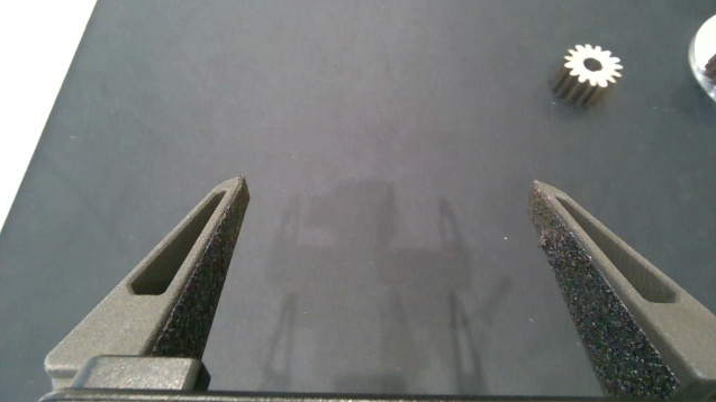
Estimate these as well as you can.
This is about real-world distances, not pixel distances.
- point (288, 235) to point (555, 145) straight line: 21.0 centimetres
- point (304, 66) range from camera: 31.3 centimetres
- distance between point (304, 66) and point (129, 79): 15.1 centimetres
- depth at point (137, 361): 6.1 centimetres
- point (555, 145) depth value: 27.6 centimetres
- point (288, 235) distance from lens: 25.2 centimetres
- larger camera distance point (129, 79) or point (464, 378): point (129, 79)
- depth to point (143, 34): 33.3 centimetres
